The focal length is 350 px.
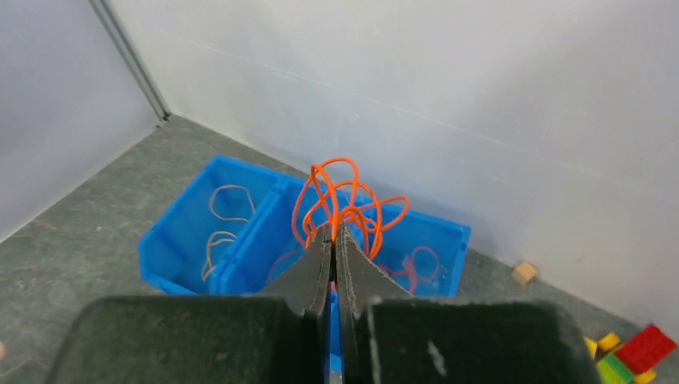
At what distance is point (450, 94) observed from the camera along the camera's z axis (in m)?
0.430

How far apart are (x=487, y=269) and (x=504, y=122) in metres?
0.274

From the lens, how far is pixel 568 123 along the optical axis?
0.372 m

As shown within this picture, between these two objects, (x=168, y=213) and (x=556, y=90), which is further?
(x=168, y=213)

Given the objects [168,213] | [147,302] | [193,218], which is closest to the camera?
[147,302]

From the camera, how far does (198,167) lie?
77.9 cm

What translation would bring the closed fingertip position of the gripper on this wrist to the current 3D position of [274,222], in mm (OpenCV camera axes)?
(-102, 31, 415)

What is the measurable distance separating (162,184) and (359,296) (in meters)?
0.781

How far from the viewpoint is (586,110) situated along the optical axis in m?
0.354

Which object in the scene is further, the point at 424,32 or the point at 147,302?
the point at 424,32

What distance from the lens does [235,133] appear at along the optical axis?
813 mm

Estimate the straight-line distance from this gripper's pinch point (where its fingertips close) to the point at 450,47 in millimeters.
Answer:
328

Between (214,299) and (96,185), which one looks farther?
(96,185)

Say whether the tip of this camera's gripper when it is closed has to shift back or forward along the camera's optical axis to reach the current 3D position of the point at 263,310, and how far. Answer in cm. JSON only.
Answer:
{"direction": "back", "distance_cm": 11.6}

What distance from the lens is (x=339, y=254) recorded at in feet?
0.358

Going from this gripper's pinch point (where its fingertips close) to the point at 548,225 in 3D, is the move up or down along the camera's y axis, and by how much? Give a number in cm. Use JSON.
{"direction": "down", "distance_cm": 2.8}

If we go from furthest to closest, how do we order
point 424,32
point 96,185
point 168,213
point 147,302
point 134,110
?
point 134,110 → point 96,185 → point 168,213 → point 424,32 → point 147,302

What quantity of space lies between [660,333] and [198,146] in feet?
2.907

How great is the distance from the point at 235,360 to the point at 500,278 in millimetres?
618

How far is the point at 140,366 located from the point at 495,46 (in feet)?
1.364

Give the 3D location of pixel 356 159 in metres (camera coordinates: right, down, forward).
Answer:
(0.034, -0.060, 0.627)

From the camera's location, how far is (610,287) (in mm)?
495

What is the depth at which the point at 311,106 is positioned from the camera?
23.54 inches

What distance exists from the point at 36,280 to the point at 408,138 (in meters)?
0.708

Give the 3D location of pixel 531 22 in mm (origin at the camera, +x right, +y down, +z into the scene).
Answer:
(186, -163, 329)

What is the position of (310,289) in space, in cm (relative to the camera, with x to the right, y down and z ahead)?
(-0.6, 2.3, 8.1)

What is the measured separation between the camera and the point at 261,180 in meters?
0.618
